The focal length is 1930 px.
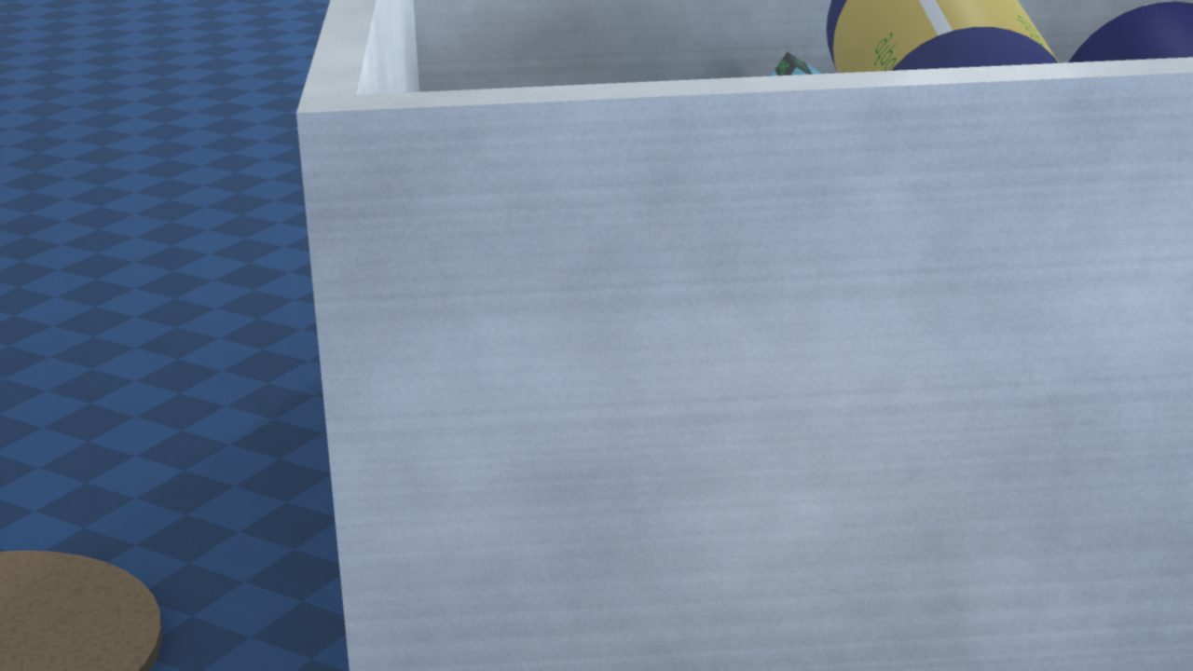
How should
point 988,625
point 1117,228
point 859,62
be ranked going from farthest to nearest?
point 859,62 → point 988,625 → point 1117,228

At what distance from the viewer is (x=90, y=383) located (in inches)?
26.94

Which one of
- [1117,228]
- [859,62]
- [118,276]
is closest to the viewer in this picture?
[1117,228]

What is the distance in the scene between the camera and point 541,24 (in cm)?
67.7

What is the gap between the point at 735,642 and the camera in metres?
0.44

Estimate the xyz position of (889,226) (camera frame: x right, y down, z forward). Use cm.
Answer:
(6.1, -2.3, 40.4)

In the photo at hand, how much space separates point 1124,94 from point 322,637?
25.9 cm

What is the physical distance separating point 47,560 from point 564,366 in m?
0.22

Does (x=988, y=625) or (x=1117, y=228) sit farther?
(x=988, y=625)

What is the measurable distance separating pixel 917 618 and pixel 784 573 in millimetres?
34

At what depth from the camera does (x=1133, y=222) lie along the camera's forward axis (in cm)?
40.7

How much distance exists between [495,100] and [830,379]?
0.311ft

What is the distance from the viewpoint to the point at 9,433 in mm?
648

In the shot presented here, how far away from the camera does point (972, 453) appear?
0.43 m

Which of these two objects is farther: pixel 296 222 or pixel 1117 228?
pixel 296 222

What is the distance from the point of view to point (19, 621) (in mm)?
530

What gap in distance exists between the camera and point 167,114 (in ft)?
3.25

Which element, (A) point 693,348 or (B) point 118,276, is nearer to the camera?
(A) point 693,348

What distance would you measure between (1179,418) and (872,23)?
17.1 cm

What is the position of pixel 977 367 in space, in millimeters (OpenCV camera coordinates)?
(82, 7, 418)

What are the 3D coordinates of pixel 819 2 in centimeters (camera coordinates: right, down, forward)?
(7.9, -11.7, 67.9)

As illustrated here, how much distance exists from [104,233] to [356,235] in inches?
18.09

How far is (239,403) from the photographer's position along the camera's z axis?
2.180 feet
